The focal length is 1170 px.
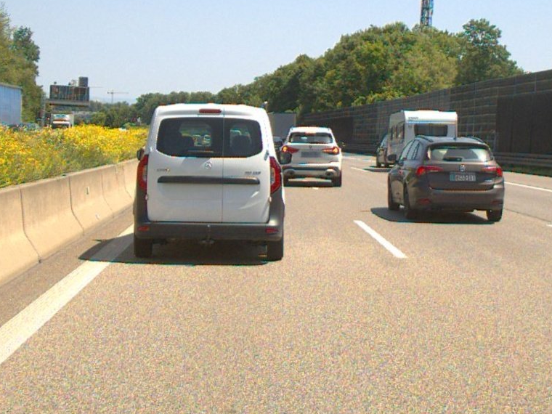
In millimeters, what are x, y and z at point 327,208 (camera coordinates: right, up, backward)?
(1048, -29, -23693)

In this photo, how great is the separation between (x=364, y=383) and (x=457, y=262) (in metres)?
7.08

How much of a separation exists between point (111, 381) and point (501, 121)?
2448 inches

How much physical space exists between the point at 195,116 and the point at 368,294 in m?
2.98

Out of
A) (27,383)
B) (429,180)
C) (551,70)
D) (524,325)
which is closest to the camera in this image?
(27,383)

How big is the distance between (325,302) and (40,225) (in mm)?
4735

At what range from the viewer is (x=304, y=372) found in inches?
296

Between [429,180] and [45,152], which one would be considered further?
[429,180]

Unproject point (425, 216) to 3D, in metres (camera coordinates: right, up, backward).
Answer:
(2.74, -0.17, -21.45)

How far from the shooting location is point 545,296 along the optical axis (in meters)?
11.1

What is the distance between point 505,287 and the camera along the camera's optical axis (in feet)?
38.6

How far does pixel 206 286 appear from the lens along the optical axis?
37.7 ft

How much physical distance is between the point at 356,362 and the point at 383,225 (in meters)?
11.7

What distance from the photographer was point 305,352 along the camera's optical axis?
828 cm

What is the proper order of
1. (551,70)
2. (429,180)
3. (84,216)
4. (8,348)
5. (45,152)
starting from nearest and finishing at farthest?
(8,348) < (45,152) < (84,216) < (429,180) < (551,70)

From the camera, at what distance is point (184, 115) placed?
42.2 ft

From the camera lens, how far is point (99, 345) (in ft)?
27.4

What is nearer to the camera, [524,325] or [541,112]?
[524,325]

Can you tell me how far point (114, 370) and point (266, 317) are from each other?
7.75ft

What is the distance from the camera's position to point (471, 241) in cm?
1681

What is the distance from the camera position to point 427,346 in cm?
848

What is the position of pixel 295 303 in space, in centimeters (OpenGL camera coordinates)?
(18, -82, -1057)

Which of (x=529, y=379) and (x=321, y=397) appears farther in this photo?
(x=529, y=379)
